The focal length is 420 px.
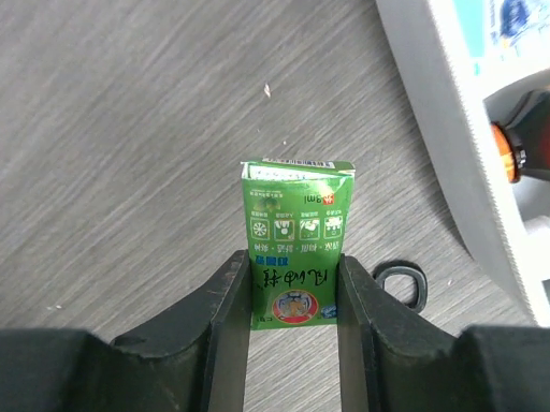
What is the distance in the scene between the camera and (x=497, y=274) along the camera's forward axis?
17.6cm

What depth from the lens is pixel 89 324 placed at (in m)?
0.268

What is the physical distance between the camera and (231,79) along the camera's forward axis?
8.68 inches

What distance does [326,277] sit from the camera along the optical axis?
13.4cm

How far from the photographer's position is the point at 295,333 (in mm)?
253

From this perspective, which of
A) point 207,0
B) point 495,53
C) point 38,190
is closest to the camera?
point 495,53

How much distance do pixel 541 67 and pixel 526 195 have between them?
6.0 cm

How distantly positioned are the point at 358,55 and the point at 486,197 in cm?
10.5

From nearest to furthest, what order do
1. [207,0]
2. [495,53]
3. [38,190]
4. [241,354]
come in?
1. [241,354]
2. [495,53]
3. [207,0]
4. [38,190]

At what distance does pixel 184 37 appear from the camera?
0.218 m

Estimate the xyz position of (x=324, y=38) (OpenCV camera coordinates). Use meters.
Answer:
(0.025, -0.084, 0.210)

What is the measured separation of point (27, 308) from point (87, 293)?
0.141 feet

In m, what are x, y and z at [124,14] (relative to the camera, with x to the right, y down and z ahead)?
(-0.077, -0.098, 0.219)

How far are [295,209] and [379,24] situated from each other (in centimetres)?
13.0

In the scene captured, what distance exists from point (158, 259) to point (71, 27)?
5.20 inches

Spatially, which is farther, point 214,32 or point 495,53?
point 214,32

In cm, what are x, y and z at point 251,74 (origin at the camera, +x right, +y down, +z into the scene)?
(-1.2, -6.8, 21.9)

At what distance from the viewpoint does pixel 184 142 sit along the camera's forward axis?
23.2 cm

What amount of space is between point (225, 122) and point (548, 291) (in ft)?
0.587

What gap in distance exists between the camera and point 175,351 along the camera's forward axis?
0.063m

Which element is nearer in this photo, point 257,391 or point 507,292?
point 507,292

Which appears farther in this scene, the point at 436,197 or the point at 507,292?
the point at 436,197

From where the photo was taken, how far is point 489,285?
9.12 inches
